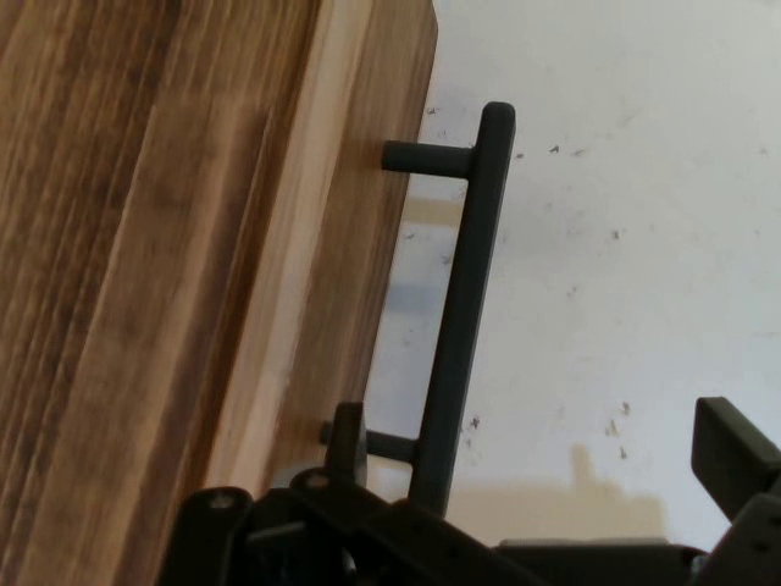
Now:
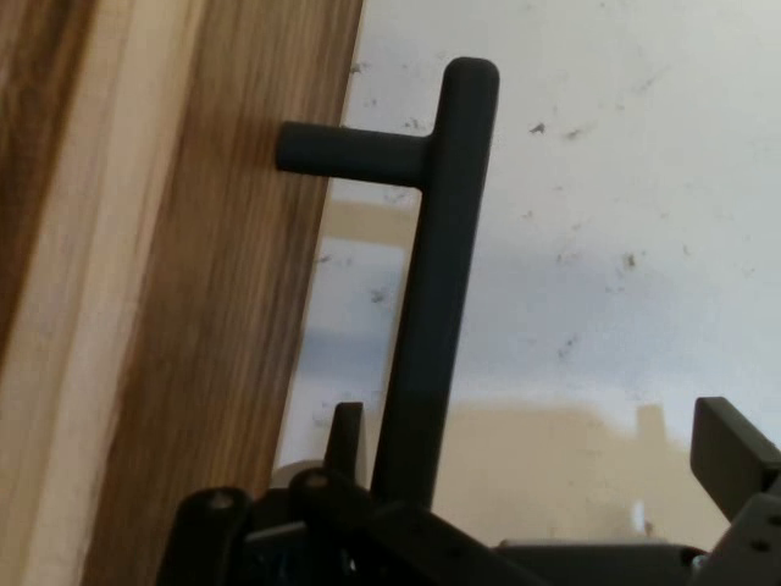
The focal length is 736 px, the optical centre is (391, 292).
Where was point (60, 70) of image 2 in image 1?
[292, 110]
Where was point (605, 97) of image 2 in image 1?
[601, 128]
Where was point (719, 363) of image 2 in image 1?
[673, 300]
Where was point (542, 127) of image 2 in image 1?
[557, 148]
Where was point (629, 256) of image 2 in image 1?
[614, 232]
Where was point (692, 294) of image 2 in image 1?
[656, 256]
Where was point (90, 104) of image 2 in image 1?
[304, 127]
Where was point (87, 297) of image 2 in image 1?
[300, 226]
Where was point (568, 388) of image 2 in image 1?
[572, 318]
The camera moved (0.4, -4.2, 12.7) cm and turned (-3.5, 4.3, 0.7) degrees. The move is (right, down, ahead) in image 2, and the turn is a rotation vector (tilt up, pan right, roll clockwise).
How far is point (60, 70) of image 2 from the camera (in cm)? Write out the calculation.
In image 1: (292, 110)
Lens distortion: small
Corrected for the turn = (292, 110) rotated by (3.5, -4.3, -0.7) degrees = (230, 60)
Disparity in x = 230 − 60 = 170 px
Pixels from centre = 230 − 391 = -161 px
Depth = (focal length × move right − pixels from centre × move ahead) ÷ disparity = (736 × 0.4 − (-161) × 12.7) ÷ 170 = (294.4 − (-2044.7)) ÷ 170 = 2339.1 ÷ 170 = 13.8 cm
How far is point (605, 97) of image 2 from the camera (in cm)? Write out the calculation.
In image 1: (601, 128)
Lens distortion: small
Corrected for the turn = (601, 128) rotated by (3.5, -4.3, -0.7) degrees = (543, 81)
Disparity in x = 543 − 605 = -62 px
Pixels from centre = 543 − 391 = 152 px
Depth = (focal length × move right − pixels from centre × move ahead) ÷ disparity = (736 × 0.4 − 152 × 12.7) ÷ (-62) = (294.4 − 1930.4) ÷ (-62) = -1636 ÷ (-62) = 26.4 cm
